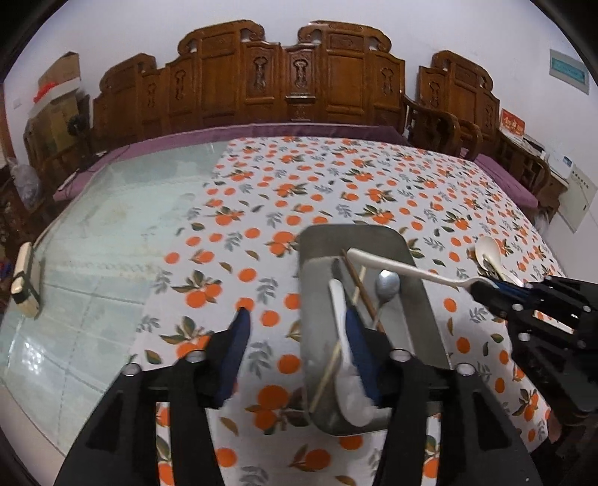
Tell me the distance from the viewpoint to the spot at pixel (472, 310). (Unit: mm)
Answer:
approximately 232 mm
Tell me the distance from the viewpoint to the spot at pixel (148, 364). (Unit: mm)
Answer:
approximately 185 mm
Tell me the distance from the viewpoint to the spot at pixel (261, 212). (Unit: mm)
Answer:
approximately 354 mm
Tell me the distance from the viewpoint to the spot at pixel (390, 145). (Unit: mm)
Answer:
approximately 600 mm
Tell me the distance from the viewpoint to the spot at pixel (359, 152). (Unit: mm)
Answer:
approximately 537 mm
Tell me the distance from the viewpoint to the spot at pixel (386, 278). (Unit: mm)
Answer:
approximately 247 mm
